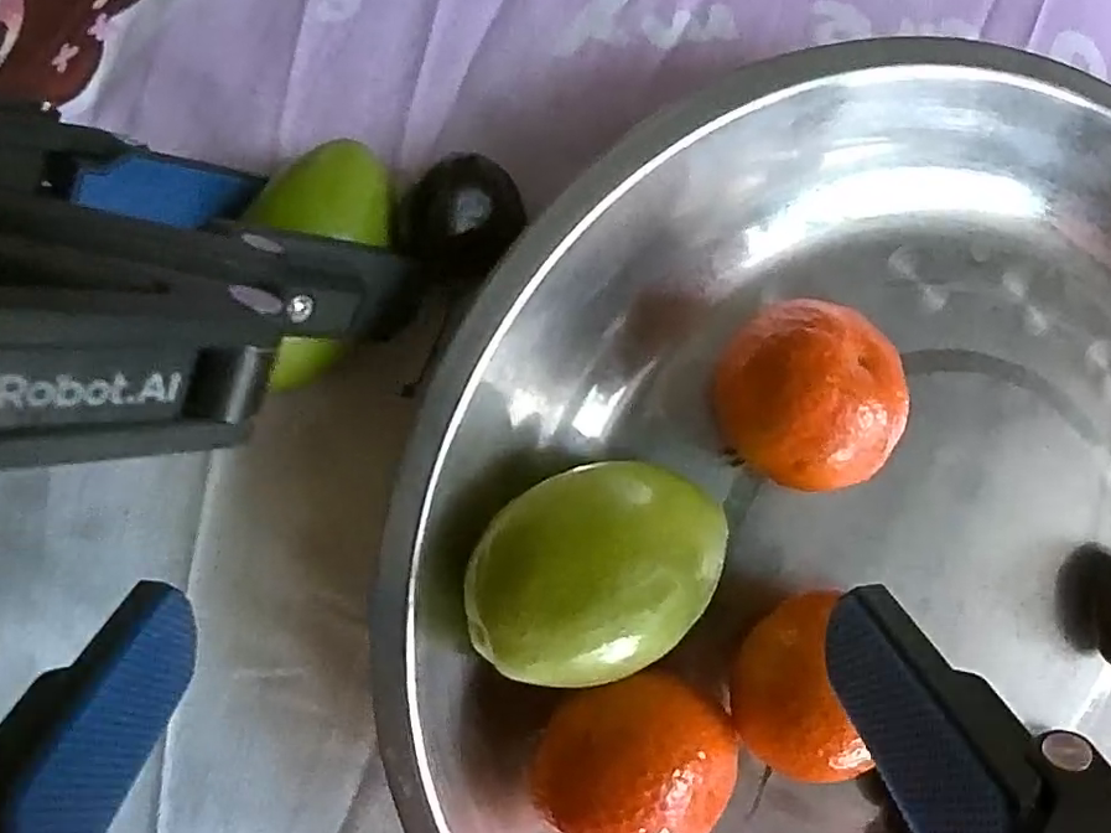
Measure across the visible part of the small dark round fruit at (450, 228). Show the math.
Physical size ≈ 2.6 cm
Opposite edges: (421, 264), (501, 168)
Size in pixels = √((501 - 421)² + (264 - 168)²) = 125 px
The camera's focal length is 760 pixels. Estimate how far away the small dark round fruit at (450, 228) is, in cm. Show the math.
Distance = focal length · physical size / size in pixels = 760 · 2.6 / 125 = 15.8 cm
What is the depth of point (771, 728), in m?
0.119
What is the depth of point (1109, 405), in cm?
13.9
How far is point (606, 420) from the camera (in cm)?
15.4
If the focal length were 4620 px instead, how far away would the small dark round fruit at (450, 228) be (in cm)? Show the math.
Distance = focal length · physical size / size in pixels = 4620 · 2.6 / 125 = 96.1 cm
